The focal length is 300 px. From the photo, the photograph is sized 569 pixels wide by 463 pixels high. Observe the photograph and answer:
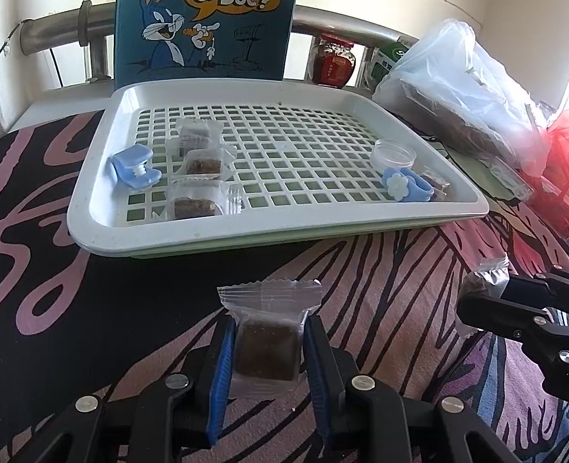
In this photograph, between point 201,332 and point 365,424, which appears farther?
point 201,332

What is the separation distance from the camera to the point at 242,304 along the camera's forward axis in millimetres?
112

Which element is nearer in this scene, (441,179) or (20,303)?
(20,303)

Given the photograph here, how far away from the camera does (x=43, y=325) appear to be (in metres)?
0.112

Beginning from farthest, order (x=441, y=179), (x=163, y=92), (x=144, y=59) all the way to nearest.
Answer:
(x=144, y=59), (x=163, y=92), (x=441, y=179)

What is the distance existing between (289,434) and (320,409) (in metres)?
0.049

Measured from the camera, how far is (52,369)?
99 millimetres

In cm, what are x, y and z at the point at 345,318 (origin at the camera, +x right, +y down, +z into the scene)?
(3.3, 4.7, 15.8)

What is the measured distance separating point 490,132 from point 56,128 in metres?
0.580

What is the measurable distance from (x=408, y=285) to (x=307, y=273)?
69 mm

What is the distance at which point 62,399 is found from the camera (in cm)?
9.1

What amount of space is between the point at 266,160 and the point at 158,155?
0.087 meters

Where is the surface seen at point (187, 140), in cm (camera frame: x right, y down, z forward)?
(-7.0, -6.8, 20.7)

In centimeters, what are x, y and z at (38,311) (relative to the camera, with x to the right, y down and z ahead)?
(-12.9, 4.1, 11.6)

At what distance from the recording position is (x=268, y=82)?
13.11 inches

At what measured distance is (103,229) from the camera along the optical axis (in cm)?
12.3

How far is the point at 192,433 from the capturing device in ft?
0.197

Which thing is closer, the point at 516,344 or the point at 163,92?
the point at 516,344

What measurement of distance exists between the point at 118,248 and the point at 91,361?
5.5 centimetres

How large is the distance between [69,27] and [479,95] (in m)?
0.656

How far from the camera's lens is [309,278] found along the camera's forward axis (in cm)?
17.3

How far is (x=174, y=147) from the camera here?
8.16 inches

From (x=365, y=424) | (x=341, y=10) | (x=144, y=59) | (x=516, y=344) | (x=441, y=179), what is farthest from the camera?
(x=341, y=10)
